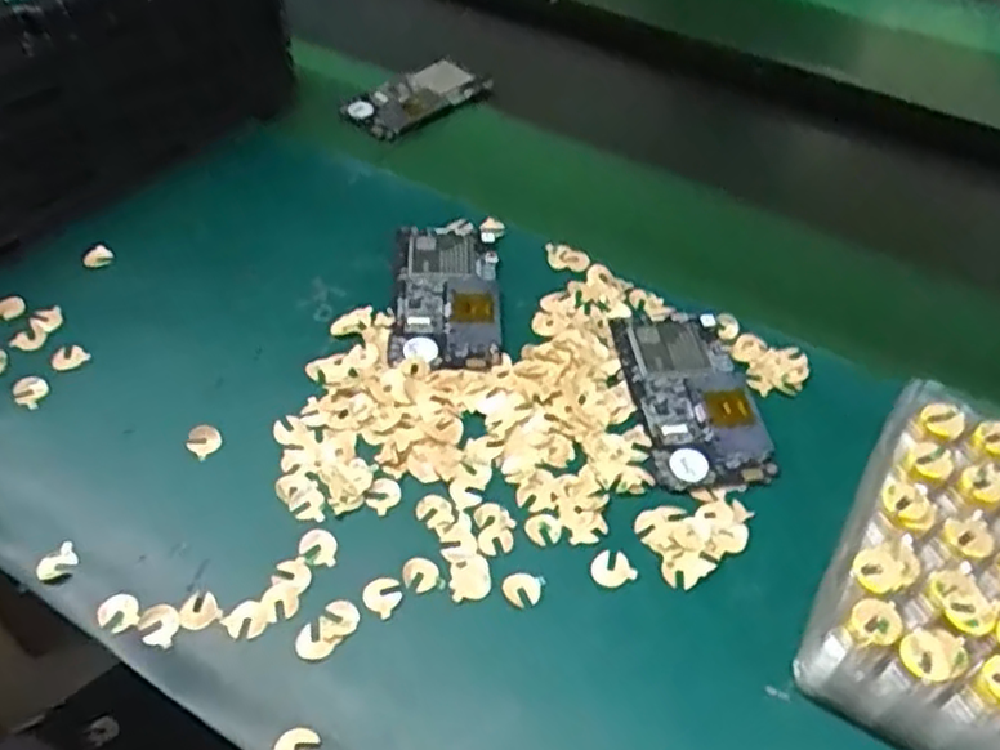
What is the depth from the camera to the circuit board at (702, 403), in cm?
48.8
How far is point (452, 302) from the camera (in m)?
0.531
